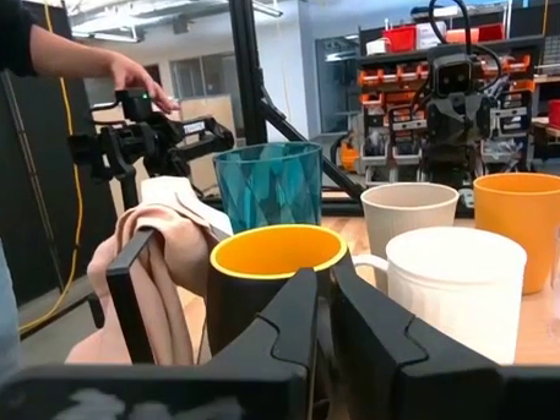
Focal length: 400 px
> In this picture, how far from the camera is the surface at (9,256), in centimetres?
224.9cm
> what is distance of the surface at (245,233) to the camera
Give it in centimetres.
28.3cm
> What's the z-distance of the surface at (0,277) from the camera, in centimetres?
70.8cm
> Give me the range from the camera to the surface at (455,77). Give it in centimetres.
55.1cm
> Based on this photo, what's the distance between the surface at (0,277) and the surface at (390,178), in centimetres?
202.0cm
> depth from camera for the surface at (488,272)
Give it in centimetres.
23.4cm
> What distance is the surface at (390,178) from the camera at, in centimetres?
233.8cm
